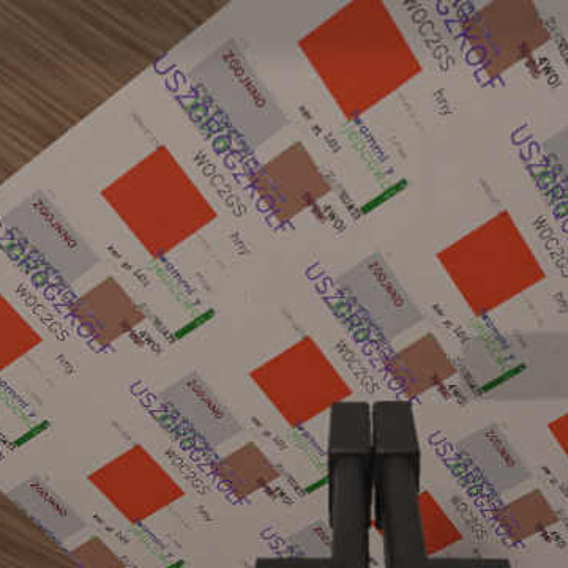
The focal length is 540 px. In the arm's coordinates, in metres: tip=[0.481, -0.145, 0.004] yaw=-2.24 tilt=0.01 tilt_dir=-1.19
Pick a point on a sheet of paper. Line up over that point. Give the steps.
Sheet of paper: pixel (420, 253)
Where the gripper would land: (366, 375)
Error right in the image ≈ 0.015 m
Error up in the image ≈ 0.037 m
Image right, in the arm's axes = (cos(yaw), sin(yaw)) = (cos(-2.24), sin(-2.24)) = (-0.620, -0.784)
Image up, in the arm's axes = (-sin(yaw), cos(yaw)) = (0.784, -0.620)
Move = error right * image right + error up * image up = 0.015 * (-0.620, -0.784) + 0.037 * (0.784, -0.620) = (0.020, -0.035) m
Goal = tip + move = (0.481, -0.145) + (0.020, -0.035) = (0.501, -0.180) m
Distance to move = sqrt(0.020^2 + (-0.035)^2) = 0.040 m
Lined up before moving (within 0.02 m)? 0.040 >= 0.02, so no
